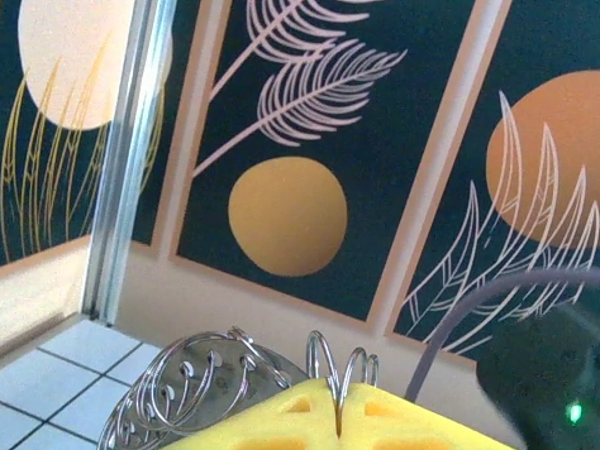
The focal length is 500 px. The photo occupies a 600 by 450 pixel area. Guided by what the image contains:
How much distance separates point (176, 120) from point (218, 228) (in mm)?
167

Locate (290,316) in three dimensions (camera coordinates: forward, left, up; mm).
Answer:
(761, 14, -139)

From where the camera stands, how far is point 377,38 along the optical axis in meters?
0.644

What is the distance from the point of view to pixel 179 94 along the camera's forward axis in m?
0.724

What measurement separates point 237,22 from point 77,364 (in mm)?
495

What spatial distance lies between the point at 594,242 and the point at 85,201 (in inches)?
27.52

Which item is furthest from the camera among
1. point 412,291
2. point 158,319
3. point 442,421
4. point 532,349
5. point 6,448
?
point 158,319

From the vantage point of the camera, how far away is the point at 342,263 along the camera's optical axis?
28.56 inches

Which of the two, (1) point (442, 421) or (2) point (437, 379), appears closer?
(1) point (442, 421)

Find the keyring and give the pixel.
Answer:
[174,391]

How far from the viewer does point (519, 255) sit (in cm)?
66.4

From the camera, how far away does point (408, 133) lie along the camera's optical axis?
26.07 inches

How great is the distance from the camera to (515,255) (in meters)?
0.665

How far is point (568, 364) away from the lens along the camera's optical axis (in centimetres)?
23.1

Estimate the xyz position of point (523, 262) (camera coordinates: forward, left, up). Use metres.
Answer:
(0.664, -0.304, -0.051)

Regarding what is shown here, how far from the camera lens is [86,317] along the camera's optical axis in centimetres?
77.5

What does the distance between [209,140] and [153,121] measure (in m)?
0.089

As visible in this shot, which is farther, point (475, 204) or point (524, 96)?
point (475, 204)
